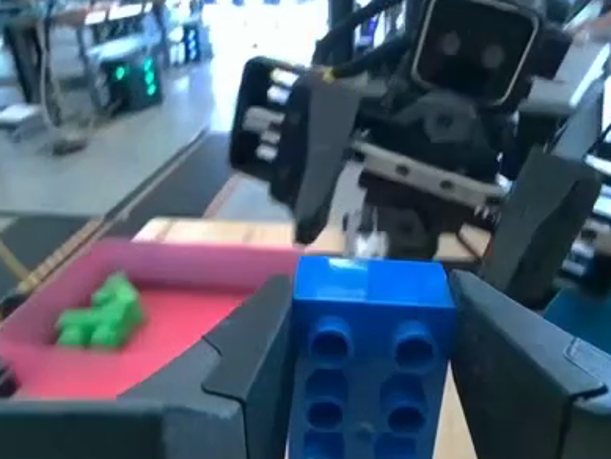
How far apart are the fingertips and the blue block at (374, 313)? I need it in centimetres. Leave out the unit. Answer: 1.5
